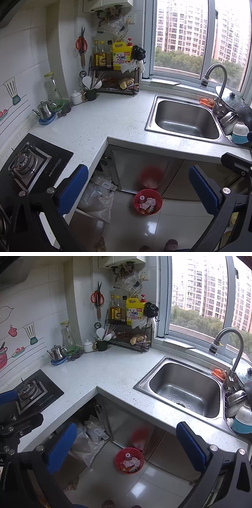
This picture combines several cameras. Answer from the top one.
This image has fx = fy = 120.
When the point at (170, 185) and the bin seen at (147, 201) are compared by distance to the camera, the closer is the point at (170, 185).
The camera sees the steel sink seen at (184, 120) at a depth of 81 centimeters.
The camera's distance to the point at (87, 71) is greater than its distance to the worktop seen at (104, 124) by 23 centimeters.
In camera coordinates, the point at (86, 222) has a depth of 71 centimeters.
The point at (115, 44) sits 67 centimeters from the camera.
